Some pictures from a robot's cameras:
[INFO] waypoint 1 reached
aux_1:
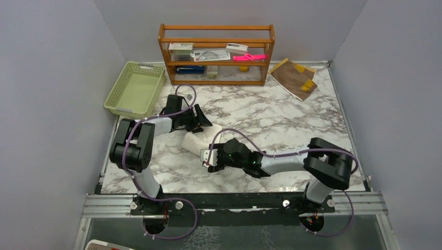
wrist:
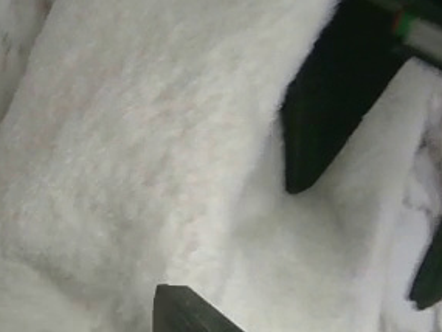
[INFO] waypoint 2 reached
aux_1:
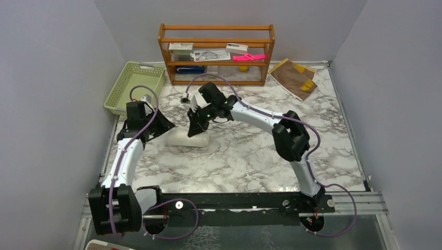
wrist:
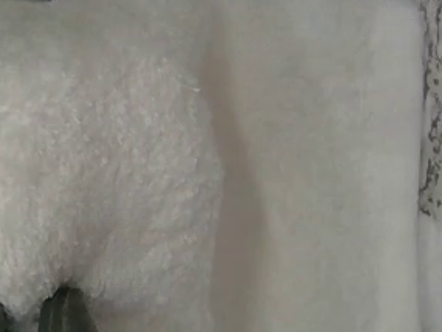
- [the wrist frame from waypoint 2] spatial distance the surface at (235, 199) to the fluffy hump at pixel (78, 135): 8.7 cm
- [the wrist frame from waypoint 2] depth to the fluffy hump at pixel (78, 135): 13.3 cm
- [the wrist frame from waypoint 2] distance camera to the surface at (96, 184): 13.4 cm
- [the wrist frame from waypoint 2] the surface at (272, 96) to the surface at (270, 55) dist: 1.3 cm
